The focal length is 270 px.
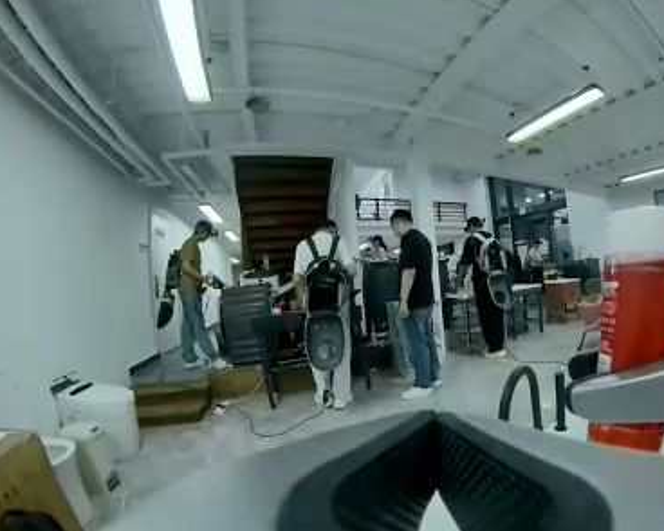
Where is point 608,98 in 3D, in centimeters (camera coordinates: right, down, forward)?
(262.9, -184.4, 157.3)

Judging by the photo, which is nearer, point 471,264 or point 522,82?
point 522,82

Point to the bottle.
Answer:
(643,327)

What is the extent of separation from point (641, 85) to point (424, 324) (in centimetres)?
320.5

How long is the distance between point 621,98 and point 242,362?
4.87m

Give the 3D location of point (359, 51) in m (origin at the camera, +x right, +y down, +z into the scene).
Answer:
(0.101, -1.647, 1.841)

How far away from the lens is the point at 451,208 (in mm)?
4639

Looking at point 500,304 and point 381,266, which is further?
point 381,266

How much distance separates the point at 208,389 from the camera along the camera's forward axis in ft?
8.31

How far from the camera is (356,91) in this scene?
2.34 m

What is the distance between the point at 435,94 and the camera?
6.956 feet

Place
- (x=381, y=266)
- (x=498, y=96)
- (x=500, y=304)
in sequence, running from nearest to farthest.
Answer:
(x=498, y=96) < (x=500, y=304) < (x=381, y=266)

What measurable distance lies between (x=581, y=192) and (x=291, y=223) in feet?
16.30

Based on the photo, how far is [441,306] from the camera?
305.8cm

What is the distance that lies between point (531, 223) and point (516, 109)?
2573 millimetres

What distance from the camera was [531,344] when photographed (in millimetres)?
2694

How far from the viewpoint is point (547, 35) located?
1.22m

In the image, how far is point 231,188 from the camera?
3972 millimetres
